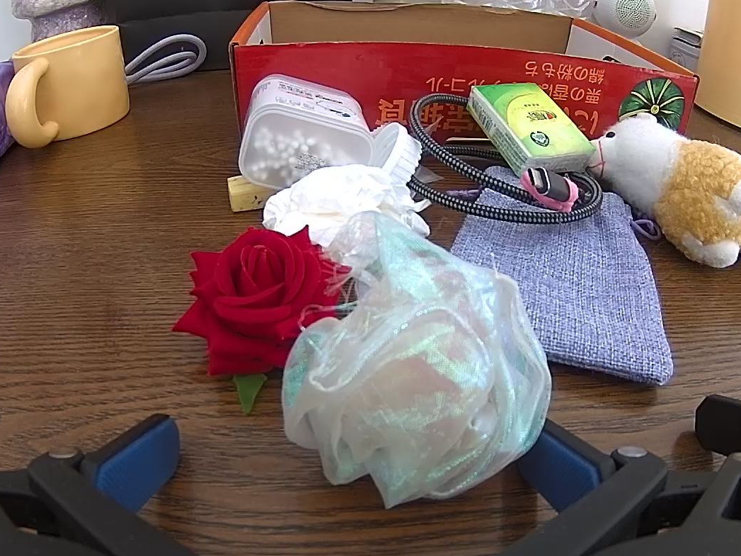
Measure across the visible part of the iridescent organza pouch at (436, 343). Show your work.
Real size ≈ 5.4 cm
Edges: (373, 483), (472, 265)
Size in pixels = sqrt((472 - 373)^2 + (483 - 265)^2) = 239 px
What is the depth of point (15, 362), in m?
0.179
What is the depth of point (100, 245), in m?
0.242
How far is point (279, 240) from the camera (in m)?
0.166
